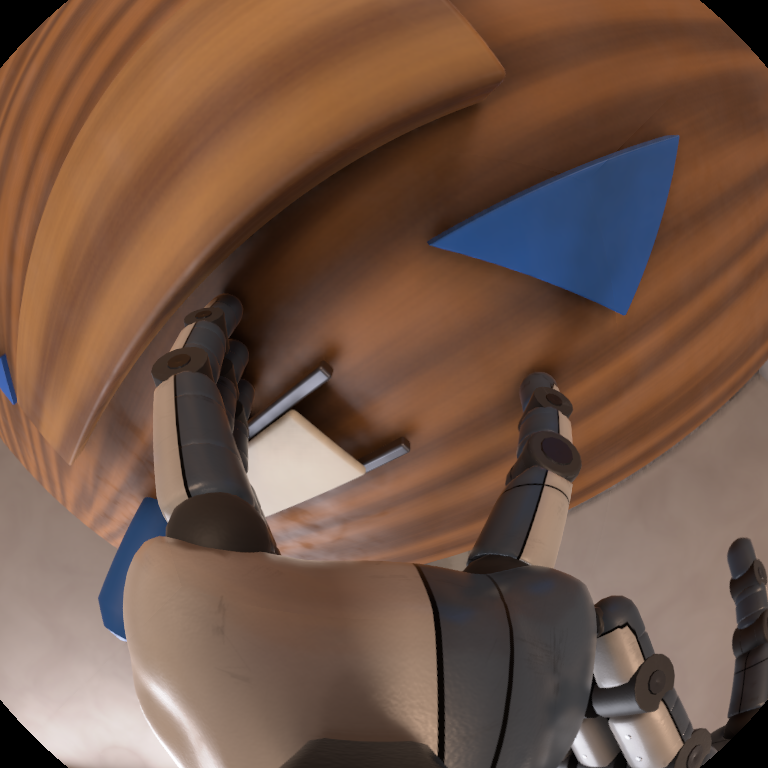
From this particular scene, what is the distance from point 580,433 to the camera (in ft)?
0.532

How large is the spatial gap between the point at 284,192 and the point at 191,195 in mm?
33

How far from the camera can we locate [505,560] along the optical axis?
0.058 meters

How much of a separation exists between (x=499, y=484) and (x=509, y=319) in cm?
12.3

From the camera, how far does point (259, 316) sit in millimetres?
126

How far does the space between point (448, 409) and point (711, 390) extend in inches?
9.16

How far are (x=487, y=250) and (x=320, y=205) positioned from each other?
2.56 inches

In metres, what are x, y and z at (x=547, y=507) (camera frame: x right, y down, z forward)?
(0.044, 0.033, 0.068)

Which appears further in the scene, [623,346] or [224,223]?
[623,346]

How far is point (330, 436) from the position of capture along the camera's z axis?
0.550 feet

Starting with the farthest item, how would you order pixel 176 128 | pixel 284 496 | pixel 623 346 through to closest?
pixel 284 496, pixel 623 346, pixel 176 128

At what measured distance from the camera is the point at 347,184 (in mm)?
94

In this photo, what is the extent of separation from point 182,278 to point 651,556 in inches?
84.95

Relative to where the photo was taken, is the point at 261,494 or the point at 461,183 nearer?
the point at 461,183

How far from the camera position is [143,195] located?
0.066 m

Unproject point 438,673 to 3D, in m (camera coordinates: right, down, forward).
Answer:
(0.005, 0.029, 0.019)

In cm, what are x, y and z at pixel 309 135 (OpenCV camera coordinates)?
(-2.1, -6.9, 6.1)

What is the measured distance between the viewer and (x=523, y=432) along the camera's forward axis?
0.345ft

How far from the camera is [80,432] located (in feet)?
0.478

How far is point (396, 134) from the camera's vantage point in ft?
0.247

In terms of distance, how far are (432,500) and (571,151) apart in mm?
220

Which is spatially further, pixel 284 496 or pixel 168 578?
pixel 284 496

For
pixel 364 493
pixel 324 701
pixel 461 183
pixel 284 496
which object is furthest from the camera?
pixel 364 493
